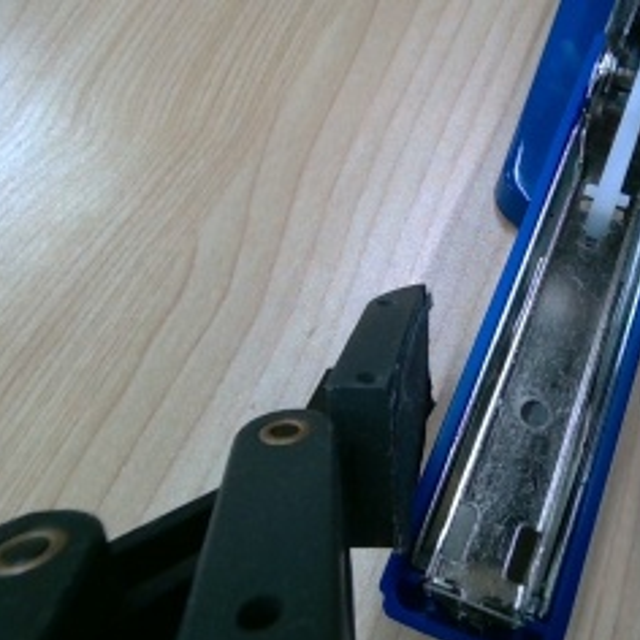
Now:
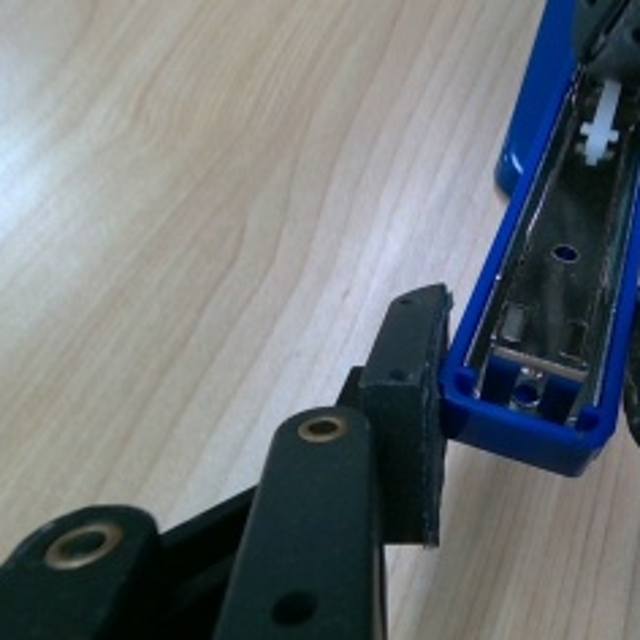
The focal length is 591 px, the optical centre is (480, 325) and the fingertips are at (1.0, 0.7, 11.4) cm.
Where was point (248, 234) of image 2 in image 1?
[200, 257]
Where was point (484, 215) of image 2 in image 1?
[476, 235]
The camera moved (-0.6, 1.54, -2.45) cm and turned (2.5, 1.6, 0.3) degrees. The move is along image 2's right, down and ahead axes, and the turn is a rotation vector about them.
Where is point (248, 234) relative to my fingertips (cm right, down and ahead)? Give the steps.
Match in image 1: (200, 257)
Lens distortion: small
With the camera's turn undone = (200, 257) rotated by (-2.5, -1.6, -0.3) degrees = (180, 284)
Disparity in x = 180 - 248 = -68 px
Pixels from centre = 180 - 480 = -300 px
Depth = (focal length * move right - pixels from centre * move ahead) / disparity = (591 * (-0.6) - (-300) * (-2.45)) / (-68) = (-354.6 - 735) / (-68) = -1089.6 / (-68) = 16.0 cm
Right of the camera = (x - centre x) * depth / focal length = (248 - 480) * 16.0 / 591 = -6.3 cm
Down from the camera = (y - centre y) * depth / focal length = (234 - 325) * 16.0 / 591 = -2.5 cm
Offset = (right, down, depth) - fingertips = (-6.3, -2.5, 16.0) - (1.0, 0.7, 11.4) = (-7.3, -3.2, 4.6) cm
Between the fingers? no
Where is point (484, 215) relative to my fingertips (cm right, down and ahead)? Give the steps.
Match in image 1: (476, 235)
Lens distortion: small
With the camera's turn undone = (476, 235) rotated by (-2.5, -1.6, -0.3) degrees = (459, 261)
Disparity in y = 261 - 215 = 46 px
Pixels from centre = 261 - 325 = -64 px
Depth = (focal length * move down - pixels from centre * move ahead) / disparity = (591 * 1.54 - (-64) * (-2.45)) / 46 = (910.14 - 156.8) / 46 = 753.34 / 46 = 16.4 cm
Right of the camera = (x - centre x) * depth / focal length = (484 - 480) * 16.4 / 591 = 0.1 cm
Down from the camera = (y - centre y) * depth / focal length = (215 - 325) * 16.4 / 591 = -3.1 cm
Offset = (right, down, depth) - fingertips = (0.1, -3.1, 16.4) - (1.0, 0.7, 11.4) = (-0.9, -3.8, 5.0) cm
Between the fingers? no
